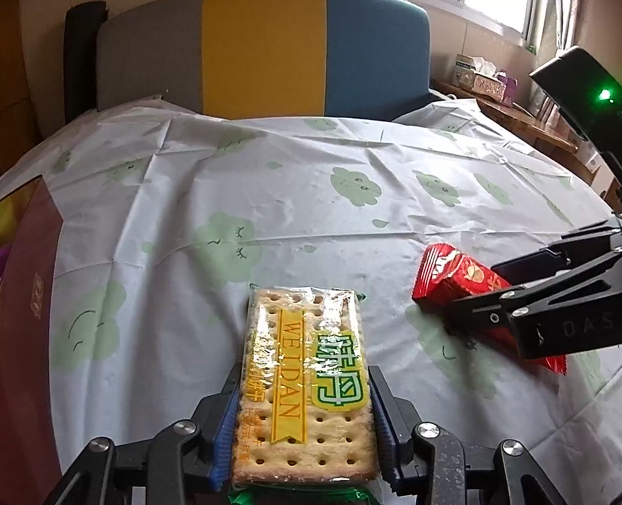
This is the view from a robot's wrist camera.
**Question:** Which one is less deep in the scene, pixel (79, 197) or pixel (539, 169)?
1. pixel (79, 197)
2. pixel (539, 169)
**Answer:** 1

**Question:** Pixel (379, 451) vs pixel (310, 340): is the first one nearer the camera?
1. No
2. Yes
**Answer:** 2

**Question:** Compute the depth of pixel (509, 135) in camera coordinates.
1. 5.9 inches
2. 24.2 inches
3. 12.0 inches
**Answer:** 2

